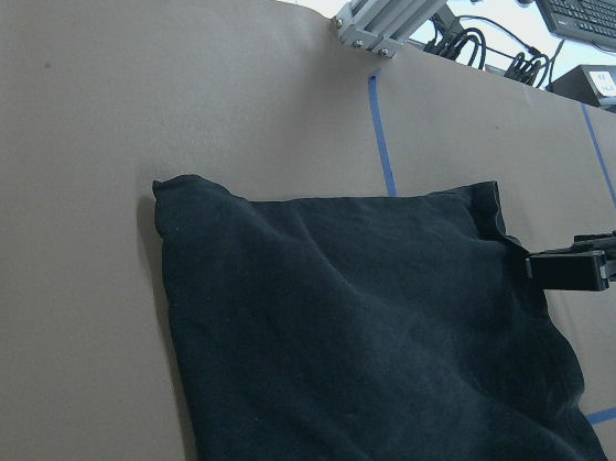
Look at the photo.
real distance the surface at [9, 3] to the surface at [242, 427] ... 30.9cm
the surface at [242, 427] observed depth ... 31.3cm
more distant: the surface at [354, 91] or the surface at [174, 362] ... the surface at [354, 91]
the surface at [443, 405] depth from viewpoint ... 40.0cm
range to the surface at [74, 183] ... 31.4cm
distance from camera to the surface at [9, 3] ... 33.1cm
